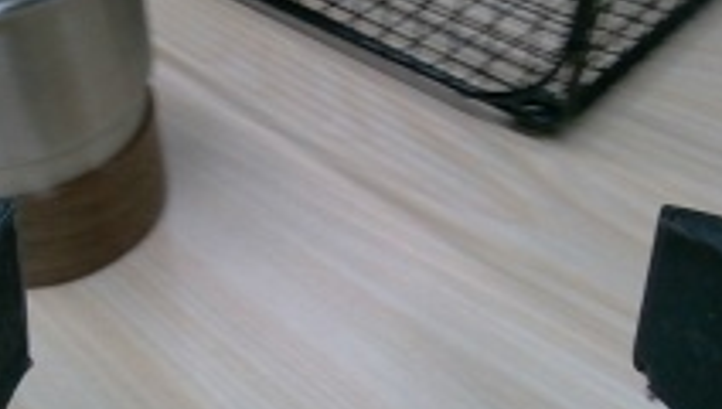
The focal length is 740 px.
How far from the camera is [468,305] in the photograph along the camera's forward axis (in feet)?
0.642

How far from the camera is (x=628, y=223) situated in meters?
0.221

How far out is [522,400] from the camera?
0.582 ft

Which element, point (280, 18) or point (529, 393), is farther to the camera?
point (280, 18)

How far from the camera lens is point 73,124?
160 millimetres

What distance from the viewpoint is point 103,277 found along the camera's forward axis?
193 mm

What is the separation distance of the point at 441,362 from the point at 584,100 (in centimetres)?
10.9

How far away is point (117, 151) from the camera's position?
0.594 feet

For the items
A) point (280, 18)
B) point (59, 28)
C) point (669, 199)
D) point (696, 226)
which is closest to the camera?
point (696, 226)

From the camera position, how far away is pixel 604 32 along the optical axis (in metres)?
0.288

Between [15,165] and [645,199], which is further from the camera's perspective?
[645,199]

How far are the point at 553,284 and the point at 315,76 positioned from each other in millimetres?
112

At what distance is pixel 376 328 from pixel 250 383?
0.035 m

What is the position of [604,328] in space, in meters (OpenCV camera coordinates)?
(0.059, 0.031, 0.194)

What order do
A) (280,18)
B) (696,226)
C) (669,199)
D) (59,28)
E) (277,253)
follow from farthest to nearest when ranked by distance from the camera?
(280,18), (669,199), (277,253), (59,28), (696,226)

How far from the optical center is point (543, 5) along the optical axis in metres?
0.298

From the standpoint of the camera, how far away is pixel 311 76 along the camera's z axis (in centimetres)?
26.3

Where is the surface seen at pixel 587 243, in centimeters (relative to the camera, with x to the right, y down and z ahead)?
(6.1, 1.1, 21.4)

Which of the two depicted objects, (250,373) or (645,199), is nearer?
(250,373)

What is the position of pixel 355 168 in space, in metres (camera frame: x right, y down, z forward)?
(-0.002, -0.011, 0.230)

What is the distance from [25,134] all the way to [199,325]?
0.064 m

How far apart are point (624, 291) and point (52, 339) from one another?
0.147m

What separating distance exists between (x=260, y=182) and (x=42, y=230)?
6.9 cm
